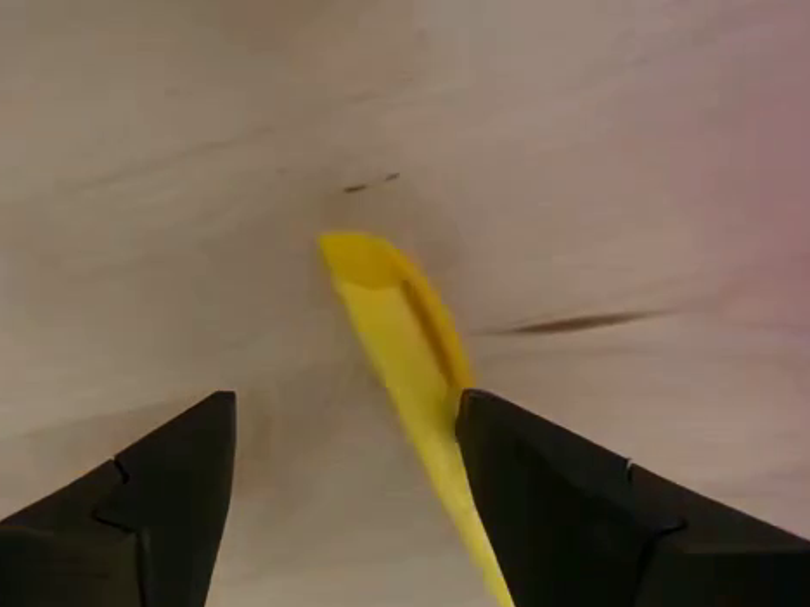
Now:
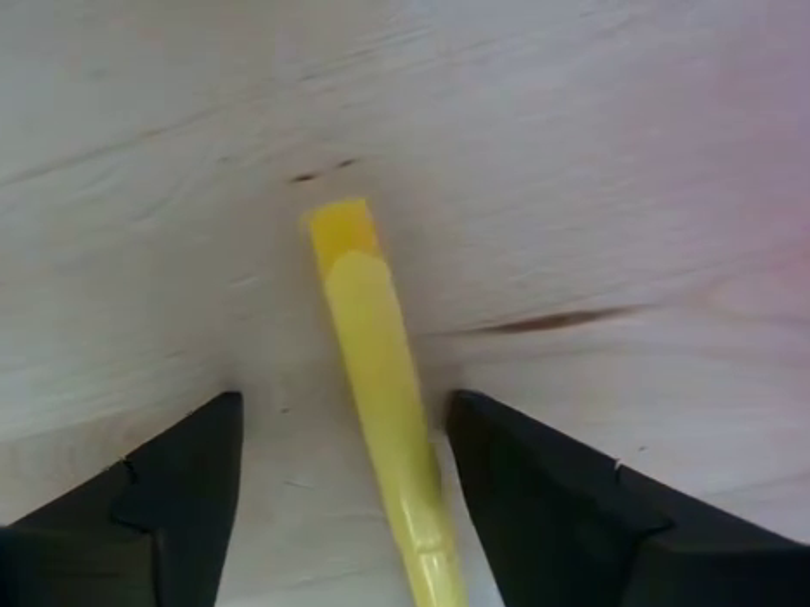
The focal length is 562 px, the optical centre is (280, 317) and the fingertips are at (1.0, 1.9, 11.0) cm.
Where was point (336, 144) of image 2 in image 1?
[381, 160]
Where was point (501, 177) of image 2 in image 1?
[528, 192]
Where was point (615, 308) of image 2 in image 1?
[632, 314]
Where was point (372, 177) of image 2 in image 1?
[414, 189]
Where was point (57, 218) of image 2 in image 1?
[122, 222]
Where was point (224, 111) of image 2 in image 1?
[280, 128]
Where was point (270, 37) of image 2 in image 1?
[322, 64]
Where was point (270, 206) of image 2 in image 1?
[321, 215]
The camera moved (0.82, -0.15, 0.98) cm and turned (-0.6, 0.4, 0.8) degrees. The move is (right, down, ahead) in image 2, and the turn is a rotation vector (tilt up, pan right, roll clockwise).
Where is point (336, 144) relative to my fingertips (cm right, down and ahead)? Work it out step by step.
Same point in image 1: (381, 160)
Lens distortion: small
Corrected for the turn = (381, 160) rotated by (0.6, -0.4, -0.8) degrees = (375, 152)
Disparity in x = 375 − 336 = 39 px
Pixels from centre = 375 − 280 = 95 px
Depth = (focal length × move right − pixels from centre × move ahead) ÷ disparity = (562 × 0.82 − 95 × 0.98) ÷ 39 = (460.84 − 93.1) ÷ 39 = 367.74 ÷ 39 = 9.4 cm
Right of the camera = (x − centre x) × depth ÷ focal length = (336 − 280) × 9.4 ÷ 562 = 0.9 cm
Down from the camera = (y − centre y) × depth ÷ focal length = (144 − 317) × 9.4 ÷ 562 = -2.9 cm
Offset = (right, down, depth) − fingertips = (0.9, -2.9, 9.4) − (1.0, 1.9, 11.0) = (-0.1, -4.8, -1.6) cm
If I closed now, would that point be between the fingertips? no
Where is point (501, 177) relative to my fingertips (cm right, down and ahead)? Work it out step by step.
Same point in image 1: (528, 192)
Lens distortion: small
Corrected for the turn = (528, 192) rotated by (0.6, -0.4, -0.8) degrees = (522, 183)
Disparity in x = 522 − 501 = 21 px
Pixels from centre = 522 − 280 = 242 px
Depth = (focal length × move right − pixels from centre × move ahead) ÷ disparity = (562 × 0.82 − 242 × 0.98) ÷ 21 = (460.84 − 237.16) ÷ 21 = 223.68 ÷ 21 = 10.7 cm
Right of the camera = (x − centre x) × depth ÷ focal length = (501 − 280) × 10.7 ÷ 562 = 4.2 cm
Down from the camera = (y − centre y) × depth ÷ focal length = (177 − 317) × 10.7 ÷ 562 = -2.7 cm
Offset = (right, down, depth) − fingertips = (4.2, -2.7, 10.7) − (1.0, 1.9, 11.0) = (3.2, -4.6, -0.3) cm
If I closed now, would that point be between the fingertips? no
